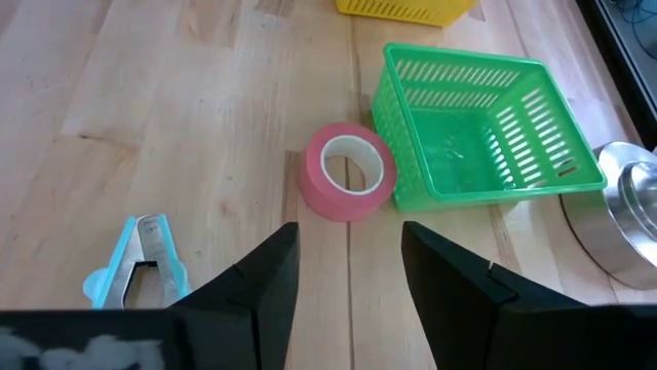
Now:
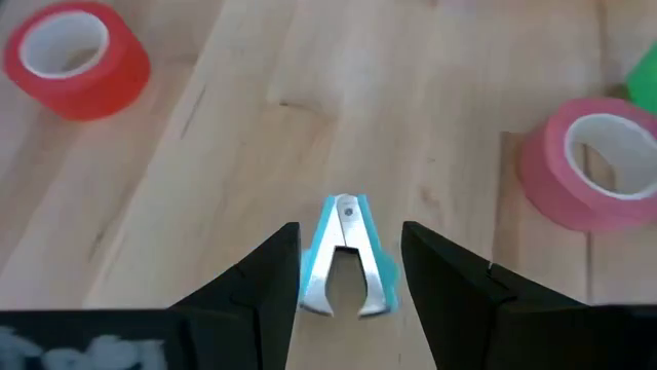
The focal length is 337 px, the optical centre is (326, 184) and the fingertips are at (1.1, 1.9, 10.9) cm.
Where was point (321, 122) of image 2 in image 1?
[125, 152]
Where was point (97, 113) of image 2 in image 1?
out of view
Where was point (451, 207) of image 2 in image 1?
[246, 215]
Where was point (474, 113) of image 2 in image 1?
[264, 137]
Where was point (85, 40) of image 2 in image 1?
out of view
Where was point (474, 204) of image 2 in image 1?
[265, 210]
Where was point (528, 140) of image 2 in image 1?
[302, 156]
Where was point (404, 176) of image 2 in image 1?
[205, 194]
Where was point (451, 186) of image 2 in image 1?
[246, 198]
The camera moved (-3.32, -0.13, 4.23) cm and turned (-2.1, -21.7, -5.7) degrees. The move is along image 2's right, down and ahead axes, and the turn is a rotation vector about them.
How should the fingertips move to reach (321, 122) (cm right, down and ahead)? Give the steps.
In image 1: (125, 152)
Lens distortion: too large to triangulate
Depth: about 18.2 cm
Right of the camera = (x - centre x) * depth / focal length = (321 - 326) * 18.2 / 337 = -0.3 cm
Down from the camera = (y - centre y) * depth / focal length = (122 - 184) * 18.2 / 337 = -3.3 cm
From the fingertips = (right, down, depth) - fingertips = (-0.3, -3.3, 18.2) - (1.1, 1.9, 10.9) = (-1.4, -5.2, 7.3) cm
Between the fingers? no
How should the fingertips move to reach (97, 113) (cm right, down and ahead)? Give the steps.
In image 1: out of view, so can't triangulate
Depth: about 18.0 cm
Right of the camera: about -12.4 cm
Down from the camera: about -3.8 cm
From the fingertips = (right, down, depth) - fingertips = (-12.4, -3.8, 18.0) - (1.1, 1.9, 10.9) = (-13.5, -5.7, 7.1) cm
Between the fingers? no
